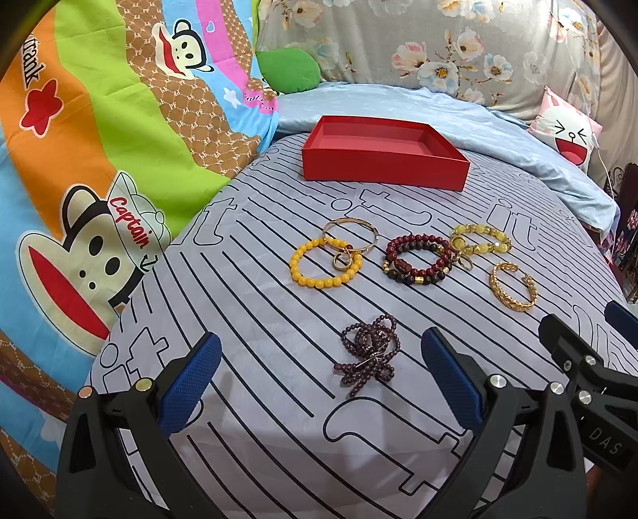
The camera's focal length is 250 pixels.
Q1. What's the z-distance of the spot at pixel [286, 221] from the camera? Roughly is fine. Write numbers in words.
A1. Eleven inches

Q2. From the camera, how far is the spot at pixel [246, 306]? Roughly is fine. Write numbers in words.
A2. Eight inches

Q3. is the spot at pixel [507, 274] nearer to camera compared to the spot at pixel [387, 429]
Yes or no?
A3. No

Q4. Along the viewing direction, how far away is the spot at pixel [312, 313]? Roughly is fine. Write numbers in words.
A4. Seven inches

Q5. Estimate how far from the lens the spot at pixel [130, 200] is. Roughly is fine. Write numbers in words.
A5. Ten inches

